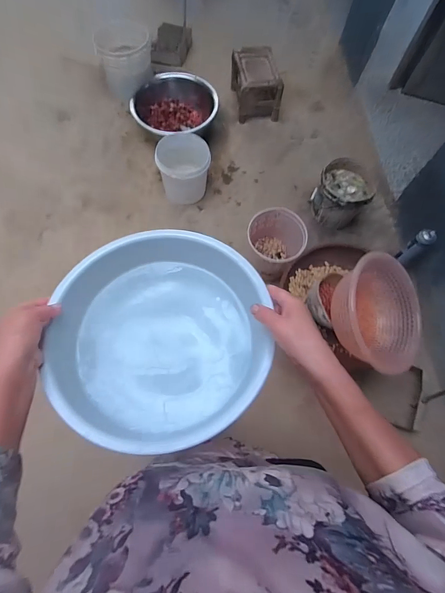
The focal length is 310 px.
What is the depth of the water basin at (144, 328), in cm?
46.5
